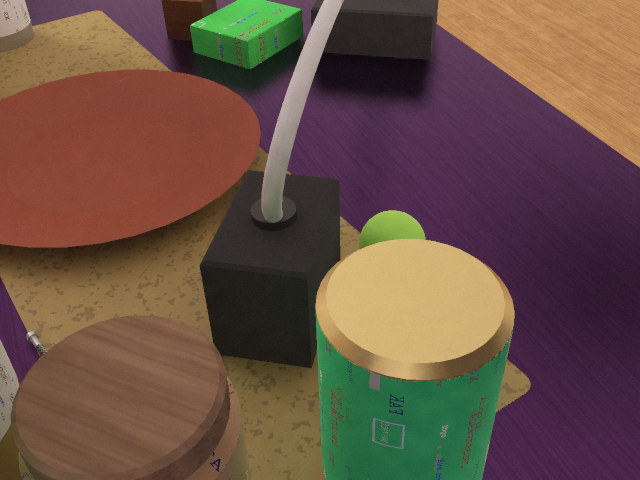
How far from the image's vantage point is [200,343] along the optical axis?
0.764 feet

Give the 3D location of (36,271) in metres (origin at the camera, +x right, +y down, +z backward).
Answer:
(-0.177, 0.020, -0.452)

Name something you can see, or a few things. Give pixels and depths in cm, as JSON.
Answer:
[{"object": "plate", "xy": [117, 154], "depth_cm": 54.6}, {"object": "can", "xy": [410, 362], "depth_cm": 24.4}]

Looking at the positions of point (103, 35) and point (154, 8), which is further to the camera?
point (154, 8)

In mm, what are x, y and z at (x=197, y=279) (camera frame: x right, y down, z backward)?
(-75, 24, -442)

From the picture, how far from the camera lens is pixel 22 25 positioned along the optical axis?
27.71 inches

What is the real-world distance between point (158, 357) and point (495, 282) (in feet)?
0.418

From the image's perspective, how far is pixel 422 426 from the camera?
0.259 meters

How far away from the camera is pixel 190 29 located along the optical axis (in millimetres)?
674

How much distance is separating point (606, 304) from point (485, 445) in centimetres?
16.4

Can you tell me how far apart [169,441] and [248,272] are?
149 millimetres

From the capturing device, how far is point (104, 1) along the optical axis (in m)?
0.797

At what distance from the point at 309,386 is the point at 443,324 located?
0.449ft

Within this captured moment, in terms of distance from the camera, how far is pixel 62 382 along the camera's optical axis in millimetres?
222

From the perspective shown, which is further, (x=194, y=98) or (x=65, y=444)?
(x=194, y=98)

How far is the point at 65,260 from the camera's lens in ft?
1.506

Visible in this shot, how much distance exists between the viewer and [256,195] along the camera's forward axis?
15.40 inches

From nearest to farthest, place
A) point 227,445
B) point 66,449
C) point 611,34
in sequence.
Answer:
point 66,449
point 227,445
point 611,34
